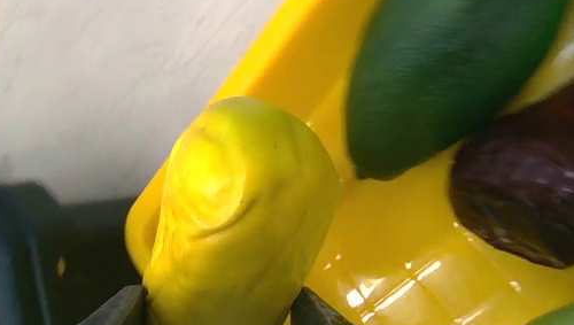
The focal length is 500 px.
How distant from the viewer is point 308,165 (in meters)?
0.107

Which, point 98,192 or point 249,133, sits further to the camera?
point 98,192

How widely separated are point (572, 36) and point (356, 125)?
79mm

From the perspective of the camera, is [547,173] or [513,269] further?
[513,269]

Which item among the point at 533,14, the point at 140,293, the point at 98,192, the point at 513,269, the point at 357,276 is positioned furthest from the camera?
the point at 98,192

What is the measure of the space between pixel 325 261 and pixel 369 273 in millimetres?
22

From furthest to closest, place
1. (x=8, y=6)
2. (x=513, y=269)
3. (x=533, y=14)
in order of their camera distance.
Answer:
(x=8, y=6) > (x=513, y=269) > (x=533, y=14)

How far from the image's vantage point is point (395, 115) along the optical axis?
171mm

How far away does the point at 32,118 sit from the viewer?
1.182 feet

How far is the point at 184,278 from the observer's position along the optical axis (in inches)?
4.30

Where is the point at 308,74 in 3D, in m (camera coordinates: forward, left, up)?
(0.199, -0.008, 0.035)

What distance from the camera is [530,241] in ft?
0.528

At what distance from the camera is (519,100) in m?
0.187

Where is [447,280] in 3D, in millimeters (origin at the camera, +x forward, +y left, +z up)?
(213, -65, -49)

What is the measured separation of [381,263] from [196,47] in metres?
0.150

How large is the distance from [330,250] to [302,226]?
133 mm

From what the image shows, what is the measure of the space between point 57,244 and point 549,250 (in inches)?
6.96

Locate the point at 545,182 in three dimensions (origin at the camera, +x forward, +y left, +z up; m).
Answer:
(0.154, -0.075, -0.006)

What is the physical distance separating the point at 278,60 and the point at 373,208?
83 millimetres

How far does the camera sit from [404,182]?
0.217 metres

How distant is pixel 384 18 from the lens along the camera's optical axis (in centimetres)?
16.7

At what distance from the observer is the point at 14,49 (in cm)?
36.6
